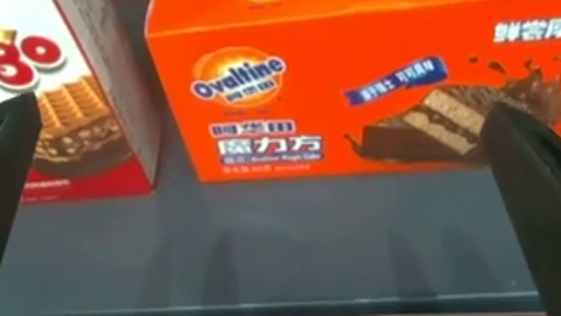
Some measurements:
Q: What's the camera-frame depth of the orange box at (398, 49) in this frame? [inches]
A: approximately 8.4in
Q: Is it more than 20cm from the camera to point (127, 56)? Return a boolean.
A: true
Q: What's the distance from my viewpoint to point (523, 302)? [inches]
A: approximately 9.3in
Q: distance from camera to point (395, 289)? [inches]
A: approximately 9.6in
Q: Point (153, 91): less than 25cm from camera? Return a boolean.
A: false
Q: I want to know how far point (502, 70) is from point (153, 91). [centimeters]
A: approximately 18.1cm
